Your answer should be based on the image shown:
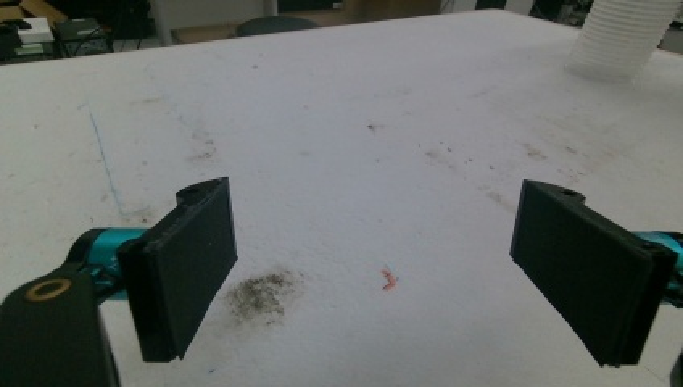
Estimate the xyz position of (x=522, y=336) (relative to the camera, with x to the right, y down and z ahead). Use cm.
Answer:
(7.1, 5.6, 13.7)

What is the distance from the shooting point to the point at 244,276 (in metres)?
0.151

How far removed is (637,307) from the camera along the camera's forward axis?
2.51 inches

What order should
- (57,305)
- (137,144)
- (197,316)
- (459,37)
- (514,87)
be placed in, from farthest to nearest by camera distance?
(459,37) → (514,87) → (137,144) → (197,316) → (57,305)

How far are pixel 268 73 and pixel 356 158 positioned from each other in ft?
0.534

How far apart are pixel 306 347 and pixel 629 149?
0.281m

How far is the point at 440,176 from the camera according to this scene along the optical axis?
0.716 feet

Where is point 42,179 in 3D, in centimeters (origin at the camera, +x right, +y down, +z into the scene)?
(-16.6, -0.8, 19.2)

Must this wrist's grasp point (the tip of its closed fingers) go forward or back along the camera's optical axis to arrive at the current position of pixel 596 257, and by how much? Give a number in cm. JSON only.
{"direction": "back", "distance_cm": 4.0}

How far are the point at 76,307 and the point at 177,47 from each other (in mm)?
392

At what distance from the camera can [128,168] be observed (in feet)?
0.673

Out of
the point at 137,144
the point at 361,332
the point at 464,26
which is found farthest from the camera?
the point at 464,26

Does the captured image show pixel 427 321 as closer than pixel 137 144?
Yes

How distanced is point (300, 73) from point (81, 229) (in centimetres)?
23.6

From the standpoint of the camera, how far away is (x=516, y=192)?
0.210m

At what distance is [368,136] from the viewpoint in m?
0.252

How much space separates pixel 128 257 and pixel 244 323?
8.1 cm

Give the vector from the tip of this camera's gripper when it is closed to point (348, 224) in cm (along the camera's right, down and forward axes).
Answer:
(-0.6, 0.9, 6.6)

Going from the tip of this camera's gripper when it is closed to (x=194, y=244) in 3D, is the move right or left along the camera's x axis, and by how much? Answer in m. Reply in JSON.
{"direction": "left", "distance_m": 0.042}

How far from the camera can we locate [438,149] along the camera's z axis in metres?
0.245

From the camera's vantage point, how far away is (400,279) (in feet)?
0.507

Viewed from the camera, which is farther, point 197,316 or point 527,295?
point 527,295

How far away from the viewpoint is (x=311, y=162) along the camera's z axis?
222mm

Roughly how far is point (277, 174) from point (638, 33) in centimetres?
37.5

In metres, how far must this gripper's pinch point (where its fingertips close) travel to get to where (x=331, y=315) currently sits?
0.050

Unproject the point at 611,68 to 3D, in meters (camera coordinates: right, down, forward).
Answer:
(0.278, -0.129, 0.357)
